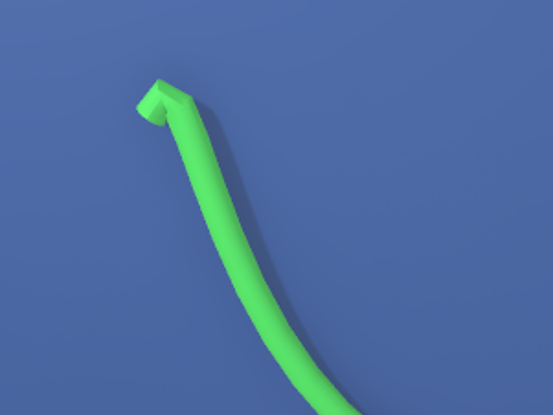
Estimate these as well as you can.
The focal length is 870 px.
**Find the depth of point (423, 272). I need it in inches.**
Looks like 6.9 inches.

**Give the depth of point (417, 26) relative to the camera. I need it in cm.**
Approximately 15.9 centimeters.

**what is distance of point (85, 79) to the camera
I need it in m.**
It's about 0.169 meters away.

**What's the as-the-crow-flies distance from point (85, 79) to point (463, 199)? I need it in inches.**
It's about 3.1 inches.

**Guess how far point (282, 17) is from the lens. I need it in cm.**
Approximately 16.1 centimeters.

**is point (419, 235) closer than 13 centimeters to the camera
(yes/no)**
no

